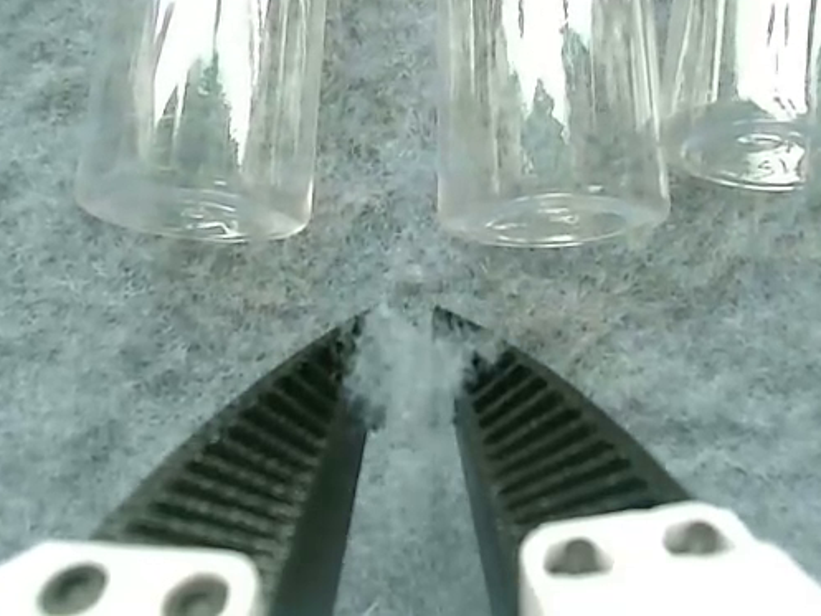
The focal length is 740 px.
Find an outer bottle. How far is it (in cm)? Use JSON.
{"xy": [204, 38], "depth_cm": 13.4}
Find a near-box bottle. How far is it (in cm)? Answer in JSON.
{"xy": [782, 4], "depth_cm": 14.3}
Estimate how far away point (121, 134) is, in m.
0.131
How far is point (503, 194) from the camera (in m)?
0.126
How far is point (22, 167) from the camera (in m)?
0.165
